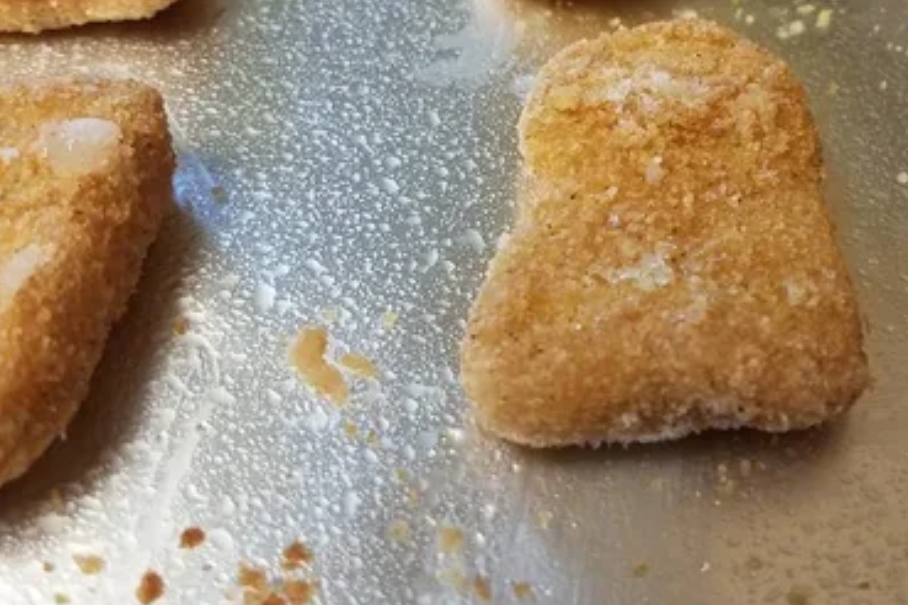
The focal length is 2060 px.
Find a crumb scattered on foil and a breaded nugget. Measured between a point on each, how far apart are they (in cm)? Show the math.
Crumb scattered on foil: pixel (326, 367), depth ~ 20.9 cm
Breaded nugget: pixel (665, 252), depth ~ 20.4 cm
Gap across the image ~ 3.6 cm
Depth gap = 20.9 - 20.4 = 0.5 cm
Distance = sqrt(gap across the image**2 + depth gap**2) = sqrt(3.6**2 + 0.5**2) = 3.6 cm
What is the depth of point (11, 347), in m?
0.194
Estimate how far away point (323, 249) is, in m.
0.219
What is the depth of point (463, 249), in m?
0.219
